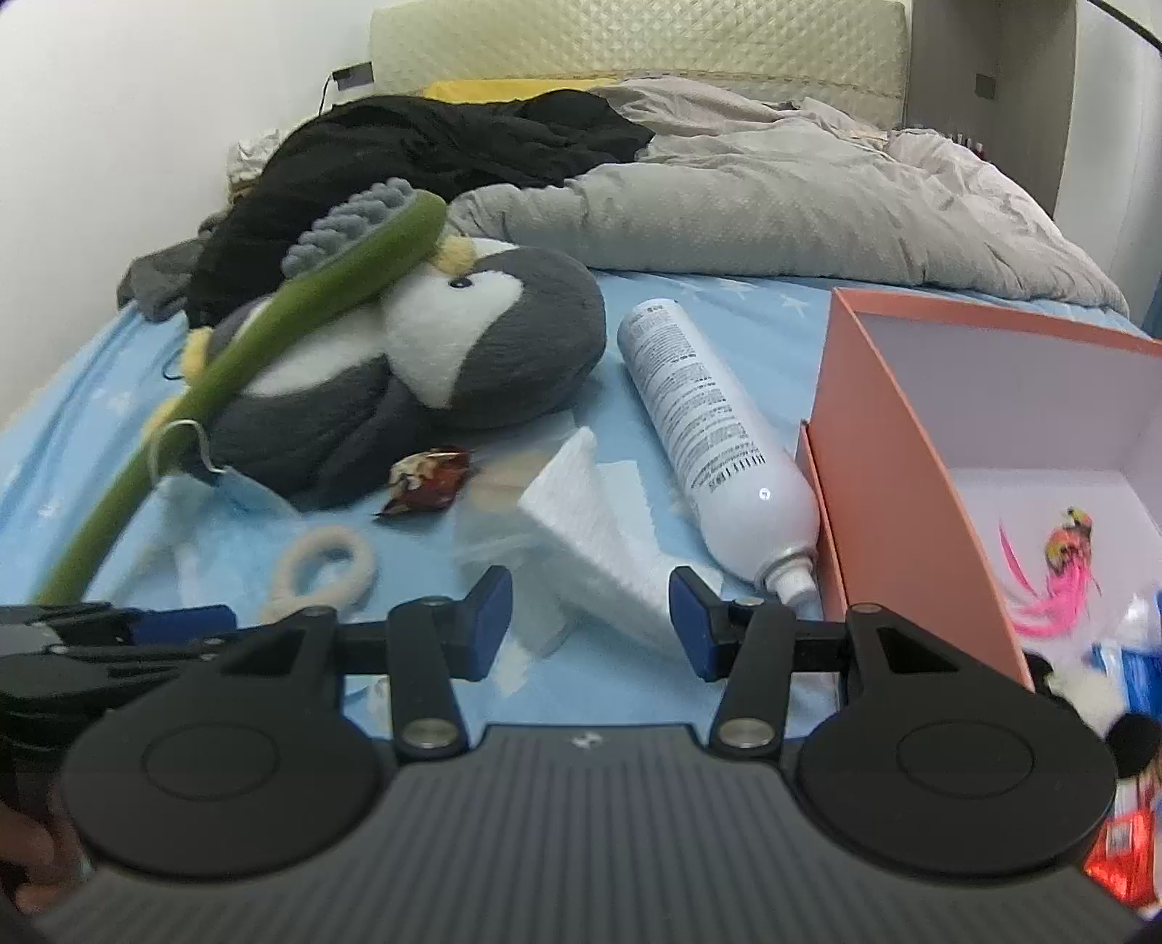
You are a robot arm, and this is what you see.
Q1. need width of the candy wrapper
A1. 4.8cm

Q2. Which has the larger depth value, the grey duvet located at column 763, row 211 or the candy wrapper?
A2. the grey duvet

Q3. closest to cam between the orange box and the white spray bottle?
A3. the orange box

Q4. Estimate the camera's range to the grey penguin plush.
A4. 29.4cm

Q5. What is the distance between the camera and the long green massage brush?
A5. 26.9cm

